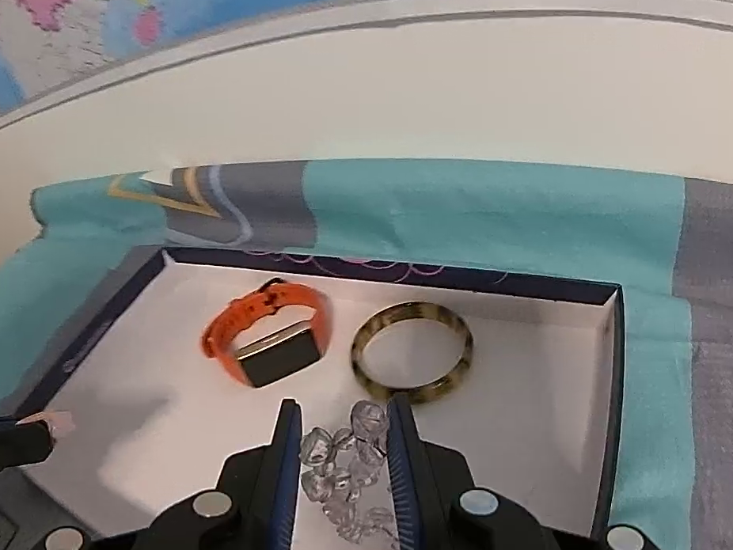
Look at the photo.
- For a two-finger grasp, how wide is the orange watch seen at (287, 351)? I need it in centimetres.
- 6.6 cm
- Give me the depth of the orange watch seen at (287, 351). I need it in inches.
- 9.6 in
